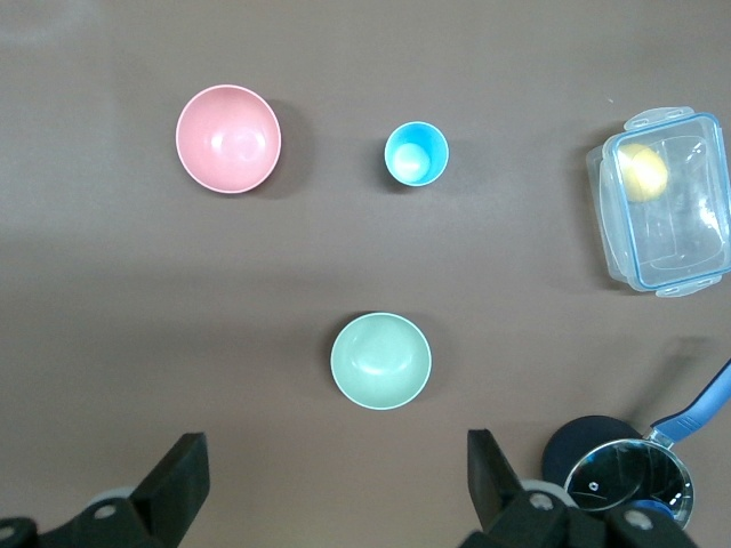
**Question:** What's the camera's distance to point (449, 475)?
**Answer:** 67.1 centimetres

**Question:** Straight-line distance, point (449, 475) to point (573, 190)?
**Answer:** 45.7 centimetres

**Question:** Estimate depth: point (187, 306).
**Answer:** 64.2 centimetres

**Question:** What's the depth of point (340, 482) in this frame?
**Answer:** 67.4 centimetres

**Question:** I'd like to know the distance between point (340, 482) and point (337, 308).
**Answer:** 27.1 centimetres

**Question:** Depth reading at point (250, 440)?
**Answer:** 66.6 centimetres

